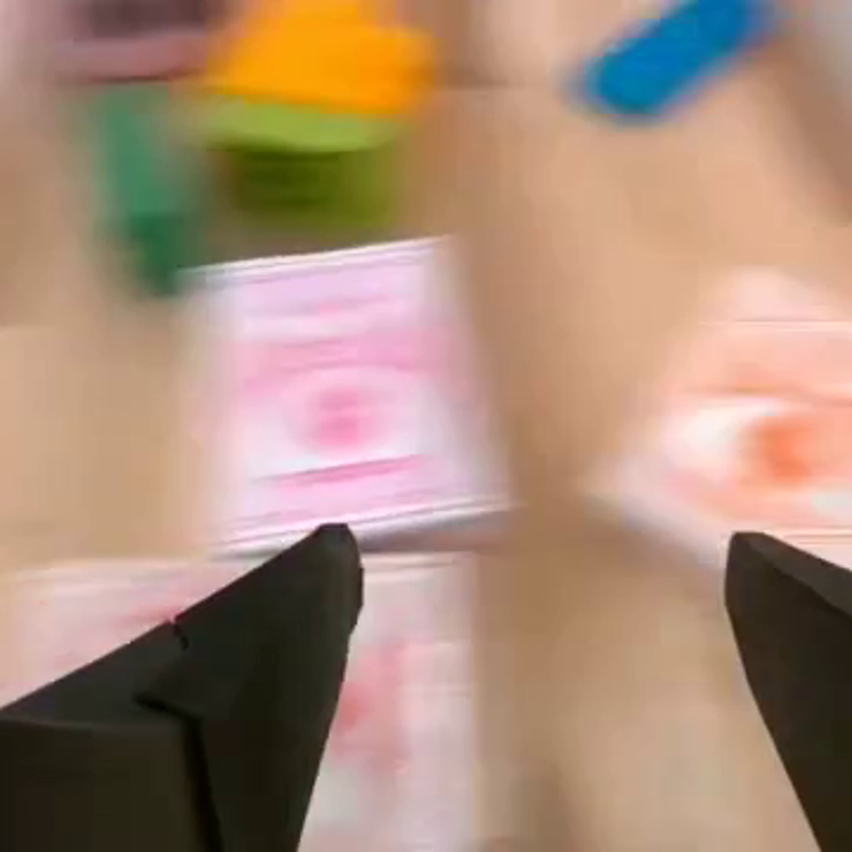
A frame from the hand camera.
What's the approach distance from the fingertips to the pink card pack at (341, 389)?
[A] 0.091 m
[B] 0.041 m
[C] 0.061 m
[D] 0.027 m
A

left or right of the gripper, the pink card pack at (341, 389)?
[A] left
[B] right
A

